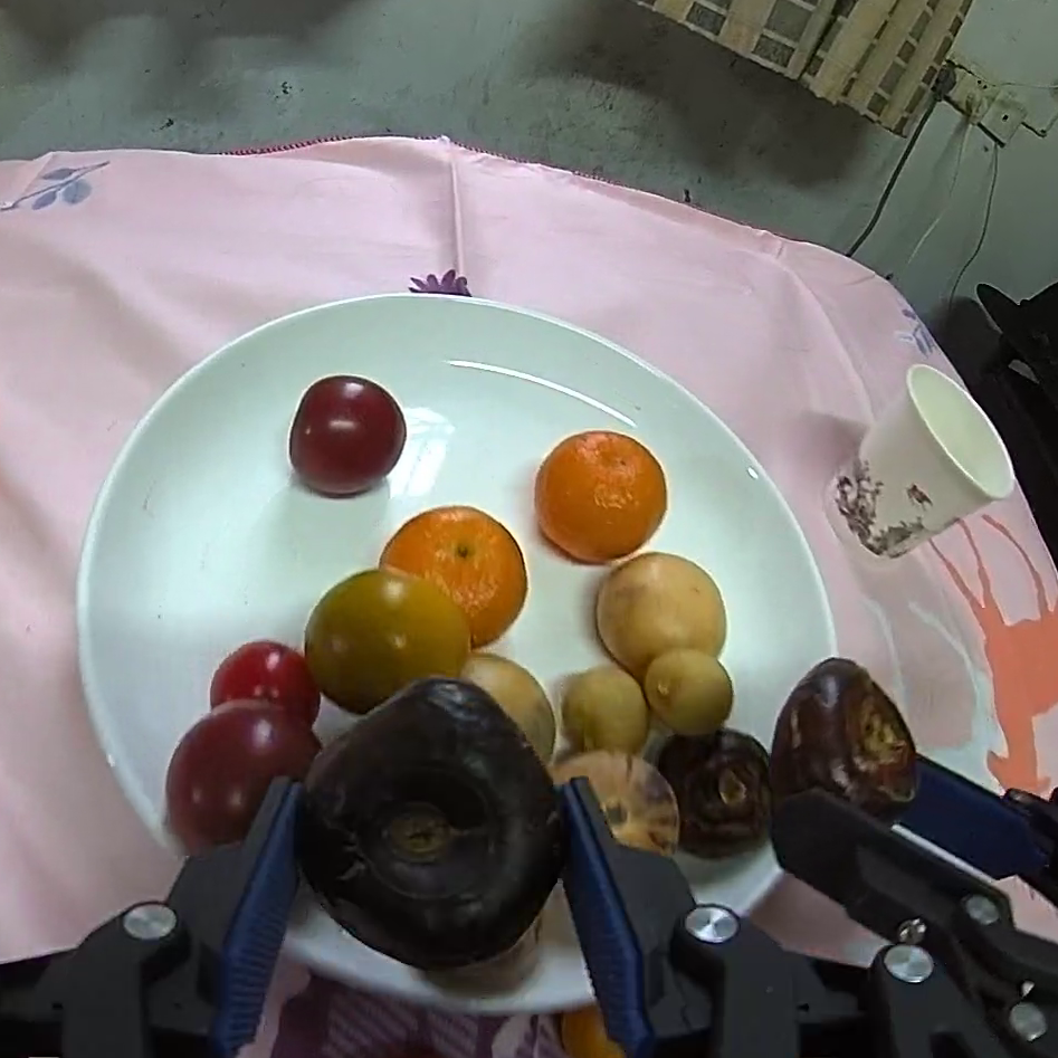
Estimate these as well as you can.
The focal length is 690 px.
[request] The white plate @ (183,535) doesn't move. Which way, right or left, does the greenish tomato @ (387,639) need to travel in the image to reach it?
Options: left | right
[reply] left
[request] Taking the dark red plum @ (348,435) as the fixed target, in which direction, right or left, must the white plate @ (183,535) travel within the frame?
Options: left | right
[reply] right
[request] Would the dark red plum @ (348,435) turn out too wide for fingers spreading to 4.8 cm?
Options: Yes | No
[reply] No
